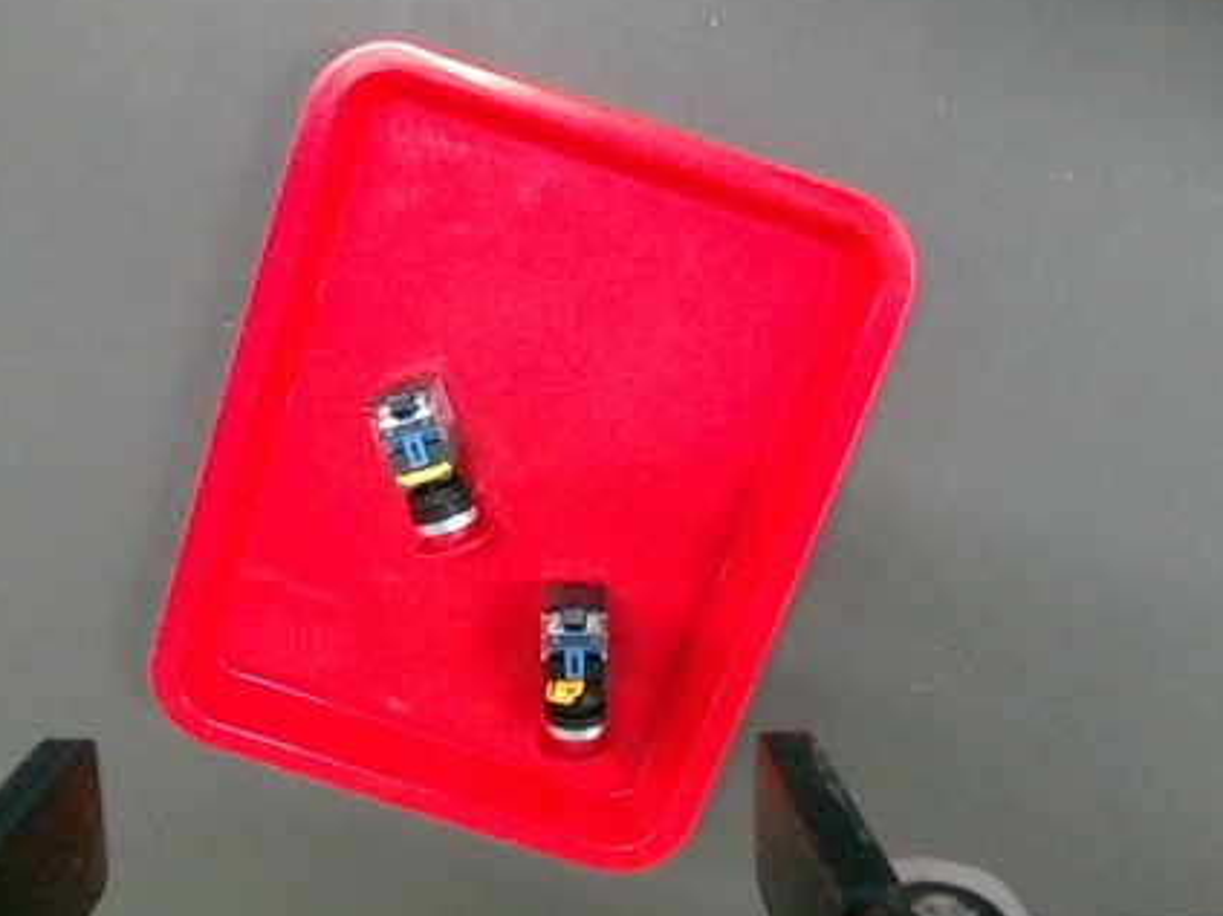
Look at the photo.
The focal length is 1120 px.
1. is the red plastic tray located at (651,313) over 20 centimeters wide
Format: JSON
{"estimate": true}
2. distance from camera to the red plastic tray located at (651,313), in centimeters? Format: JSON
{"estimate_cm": 50.0}
